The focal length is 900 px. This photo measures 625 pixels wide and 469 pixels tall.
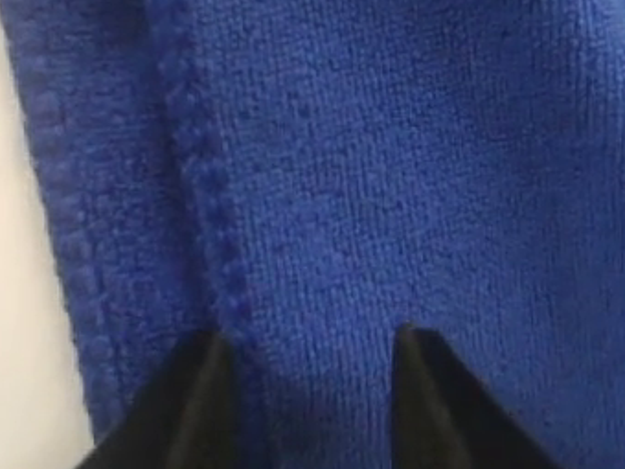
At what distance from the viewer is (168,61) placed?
0.117 m

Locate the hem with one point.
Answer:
[197, 144]

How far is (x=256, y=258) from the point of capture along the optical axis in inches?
4.93

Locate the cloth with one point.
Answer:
(486, 87)

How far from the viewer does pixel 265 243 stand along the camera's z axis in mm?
125

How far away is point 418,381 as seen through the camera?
0.332 ft

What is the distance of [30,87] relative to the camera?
0.378 feet

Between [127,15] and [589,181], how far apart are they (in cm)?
7.2

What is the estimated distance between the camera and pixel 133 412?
94mm

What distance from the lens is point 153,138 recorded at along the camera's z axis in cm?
12.0

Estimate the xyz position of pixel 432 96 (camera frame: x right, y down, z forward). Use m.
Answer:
(0.018, -0.020, 0.131)

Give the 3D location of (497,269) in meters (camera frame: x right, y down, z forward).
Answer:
(0.028, 0.005, 0.139)

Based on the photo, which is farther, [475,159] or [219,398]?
[475,159]

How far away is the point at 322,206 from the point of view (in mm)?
128

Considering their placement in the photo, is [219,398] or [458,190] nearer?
[219,398]

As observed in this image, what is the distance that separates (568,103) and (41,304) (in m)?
0.079

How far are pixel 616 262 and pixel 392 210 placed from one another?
0.124ft

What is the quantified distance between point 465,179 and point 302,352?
0.115ft
